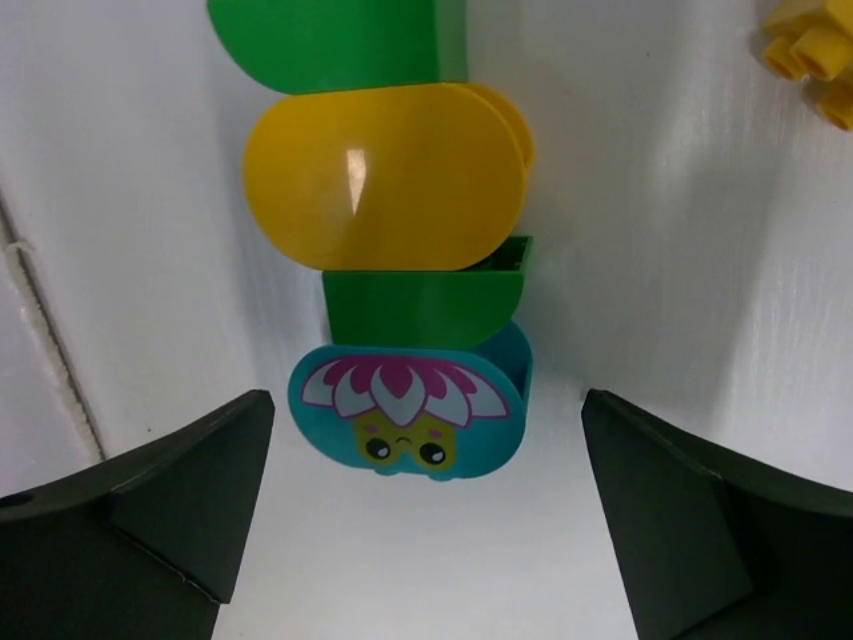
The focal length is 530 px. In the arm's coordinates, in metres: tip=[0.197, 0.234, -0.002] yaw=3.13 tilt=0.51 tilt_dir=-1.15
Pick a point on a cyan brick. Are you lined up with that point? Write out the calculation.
Cyan brick: at (405, 414)
Going straight down, the gripper lands at: (426, 402)
Gap right in the picture ≈ -0.001 m
Gap up in the picture ≈ 0.007 m (measured parallel to the ground, though from here the point appears below the landing spot)
Picture right, in the arm's axes = (cos(yaw), sin(yaw)) = (cos(3.13), sin(3.13)) = (-1.000, 0.012)
Picture up, in the arm's axes = (-sin(yaw), cos(yaw)) = (-0.012, -1.000)
Move = gap right * picture right + gap up * picture up = -0.001 * (-1.000, 0.012) + 0.007 * (-0.012, -1.000) = (0.001, -0.007) m
Target = tip + move = (0.197, 0.234) + (0.001, -0.007) = (0.198, 0.227) m
Distance to move = sqrt(0.001^2 + (-0.007)^2) = 0.007 m
Lined up (within 0.02 m)? 0.007 < 0.02, so yes
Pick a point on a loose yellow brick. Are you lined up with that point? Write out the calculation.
Loose yellow brick: at (813, 46)
Going straight down, the gripper lands at: (426, 402)
Gap right in the picture ≈ 0.073 m
Gap up in the picture ≈ 0.088 m
Picture right, in the arm's axes = (cos(yaw), sin(yaw)) = (cos(3.13), sin(3.13)) = (-1.000, 0.012)
Picture up, in the arm's axes = (-sin(yaw), cos(yaw)) = (-0.012, -1.000)
Move = gap right * picture right + gap up * picture up = 0.073 * (-1.000, 0.012) + 0.088 * (-0.012, -1.000) = (-0.074, -0.087) m
Target = tip + move = (0.197, 0.234) + (-0.074, -0.087) = (0.123, 0.147) m
Distance to move = sqrt((-0.074)^2 + (-0.087)^2) = 0.114 m
Lined up (within 0.02 m)? 0.114 >= 0.02, so no
